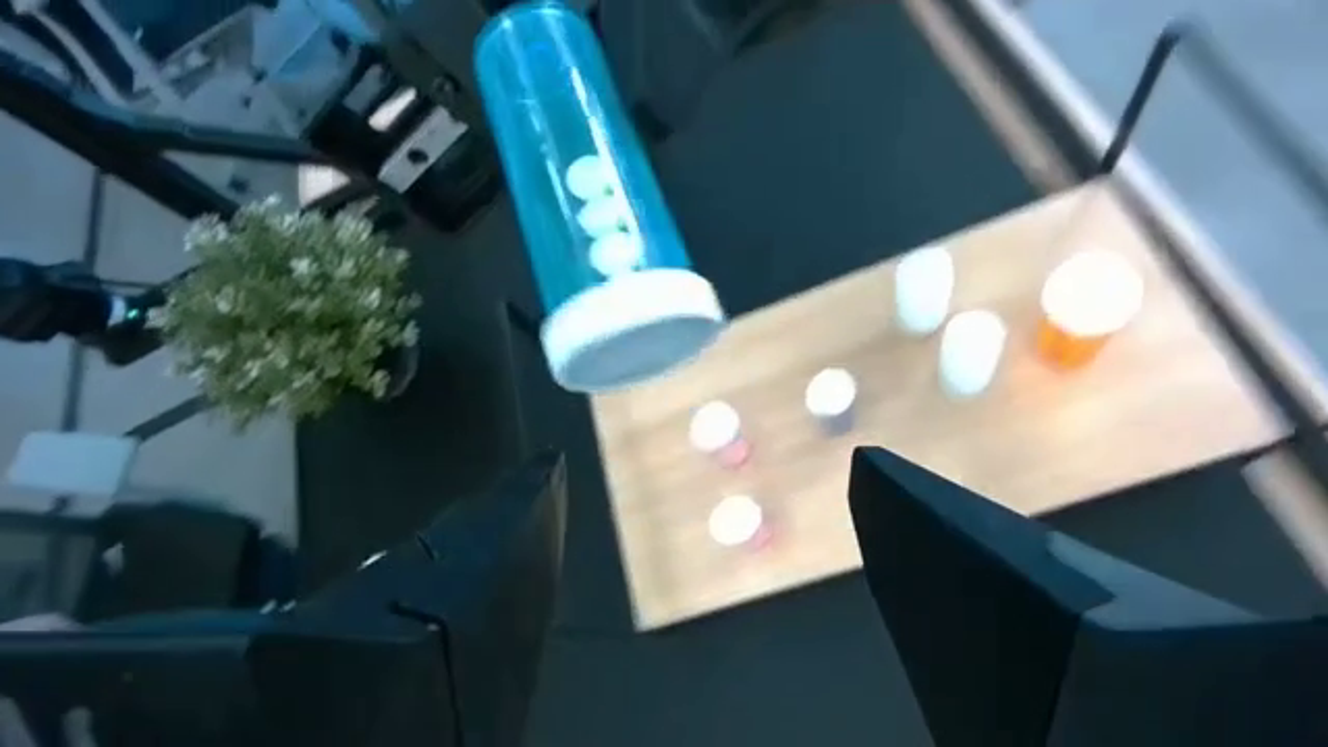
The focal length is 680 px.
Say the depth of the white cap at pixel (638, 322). 0.092 meters.
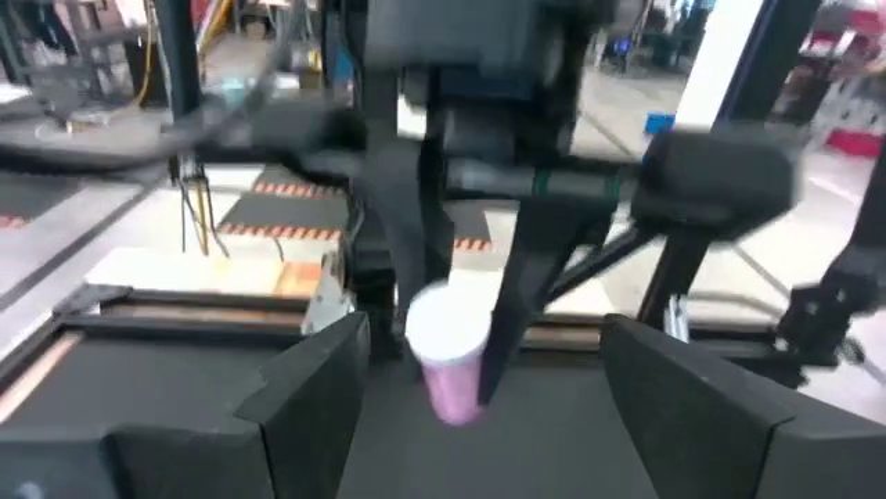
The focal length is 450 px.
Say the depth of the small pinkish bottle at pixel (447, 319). 0.142 meters.
